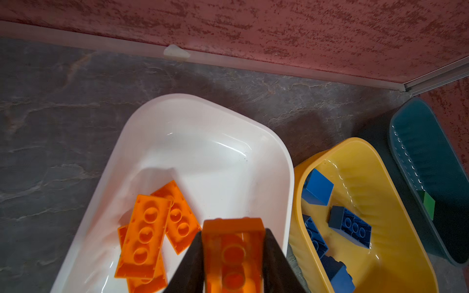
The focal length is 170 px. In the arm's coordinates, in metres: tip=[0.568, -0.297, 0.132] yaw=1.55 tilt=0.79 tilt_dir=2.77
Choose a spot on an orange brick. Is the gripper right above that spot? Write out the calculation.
Orange brick: at (232, 225)
Where the gripper would land: (231, 240)
Error right in the picture ≈ -0.006 m
Error up in the picture ≈ 0.011 m
Picture right, in the arm's axes = (cos(yaw), sin(yaw)) = (cos(1.55), sin(1.55)) = (0.021, 1.000)
Picture up, in the arm's axes = (-sin(yaw), cos(yaw)) = (-1.000, 0.021)
Move = error right × picture right + error up × picture up = -0.006 × (0.021, 1.000) + 0.011 × (-1.000, 0.021) = (-0.011, -0.006) m
Target = tip + move = (0.568, -0.297) + (-0.011, -0.006) = (0.557, -0.303) m
Distance to move = √((-0.011)² + (-0.006)²) = 0.013 m
Lined up (within 0.02 m)? 0.013 < 0.02, so yes
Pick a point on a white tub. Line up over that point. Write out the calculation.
White tub: at (228, 147)
Where the gripper would land: (231, 240)
Error right in the picture ≈ 0.031 m
Error up in the picture ≈ 0.079 m
Picture right, in the arm's axes = (cos(yaw), sin(yaw)) = (cos(1.55), sin(1.55)) = (0.021, 1.000)
Picture up, in the arm's axes = (-sin(yaw), cos(yaw)) = (-1.000, 0.021)
Move = error right × picture right + error up × picture up = 0.031 × (0.021, 1.000) + 0.079 × (-1.000, 0.021) = (-0.078, 0.033) m
Target = tip + move = (0.568, -0.297) + (-0.078, 0.033) = (0.490, -0.264) m
Distance to move = √((-0.078)² + 0.033²) = 0.085 m
Lined up before the move (within 0.02 m)? 0.085 ≥ 0.02, so no
